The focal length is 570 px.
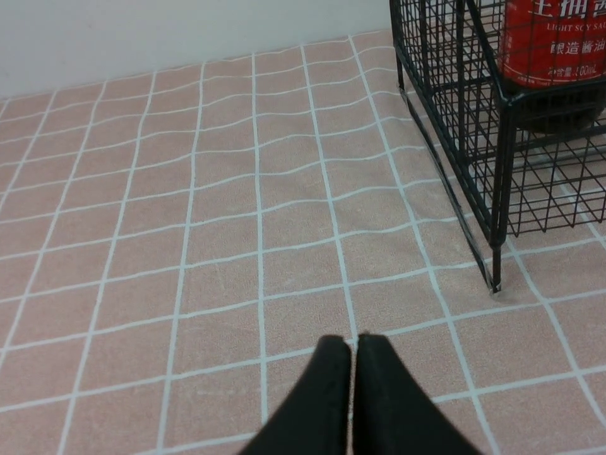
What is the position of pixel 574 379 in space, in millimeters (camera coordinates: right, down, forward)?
(127, 71, 259)

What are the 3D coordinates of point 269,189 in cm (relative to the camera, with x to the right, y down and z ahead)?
(-2.4, -2.7, 40.6)

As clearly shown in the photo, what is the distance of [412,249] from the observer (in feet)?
1.112

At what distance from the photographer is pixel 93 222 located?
0.412m

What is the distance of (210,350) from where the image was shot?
31.0 cm

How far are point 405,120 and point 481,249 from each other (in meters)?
0.151

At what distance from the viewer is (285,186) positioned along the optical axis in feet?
1.333

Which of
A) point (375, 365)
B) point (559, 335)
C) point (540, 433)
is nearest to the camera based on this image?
point (375, 365)

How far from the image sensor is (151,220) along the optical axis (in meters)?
0.402

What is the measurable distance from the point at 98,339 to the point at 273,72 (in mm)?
301

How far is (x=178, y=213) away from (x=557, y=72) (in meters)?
0.261

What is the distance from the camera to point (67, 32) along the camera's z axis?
1.762ft

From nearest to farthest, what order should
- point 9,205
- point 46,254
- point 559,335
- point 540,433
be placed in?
1. point 540,433
2. point 559,335
3. point 46,254
4. point 9,205

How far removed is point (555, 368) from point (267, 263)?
0.567 ft

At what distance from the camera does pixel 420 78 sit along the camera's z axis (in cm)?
41.5

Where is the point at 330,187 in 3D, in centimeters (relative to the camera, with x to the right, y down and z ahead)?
(1.9, -2.8, 39.7)

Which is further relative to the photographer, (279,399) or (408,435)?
(279,399)

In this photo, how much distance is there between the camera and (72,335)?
1.098ft

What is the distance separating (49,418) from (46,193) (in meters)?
0.207

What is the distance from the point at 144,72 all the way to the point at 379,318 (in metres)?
0.386

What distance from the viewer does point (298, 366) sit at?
293 millimetres

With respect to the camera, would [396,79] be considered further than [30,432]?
Yes

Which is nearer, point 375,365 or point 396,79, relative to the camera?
point 375,365
